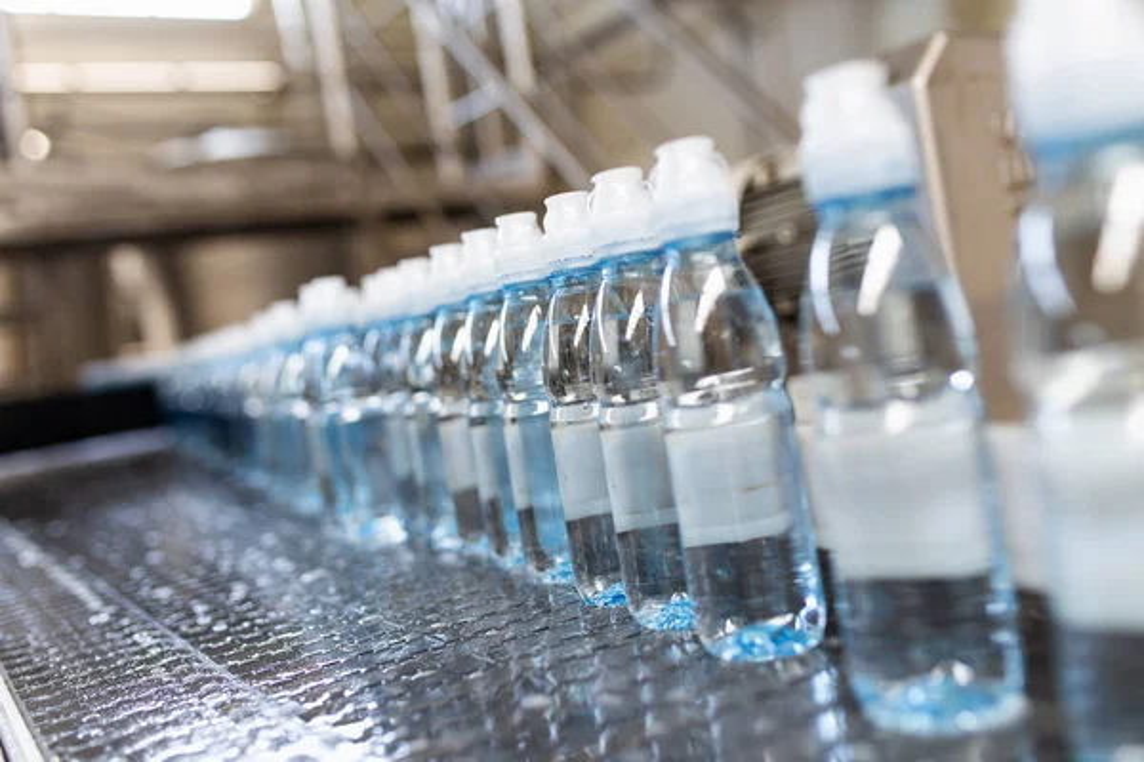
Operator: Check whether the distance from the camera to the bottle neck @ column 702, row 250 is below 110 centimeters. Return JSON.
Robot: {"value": true}
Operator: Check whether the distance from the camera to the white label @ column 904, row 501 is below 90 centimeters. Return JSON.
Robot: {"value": true}
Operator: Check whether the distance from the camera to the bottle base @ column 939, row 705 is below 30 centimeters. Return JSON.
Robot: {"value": false}
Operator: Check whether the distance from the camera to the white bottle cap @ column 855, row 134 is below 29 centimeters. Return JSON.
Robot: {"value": false}
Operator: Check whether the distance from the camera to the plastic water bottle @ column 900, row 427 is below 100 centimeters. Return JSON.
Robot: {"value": true}
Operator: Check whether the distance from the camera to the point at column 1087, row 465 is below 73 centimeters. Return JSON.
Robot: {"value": true}
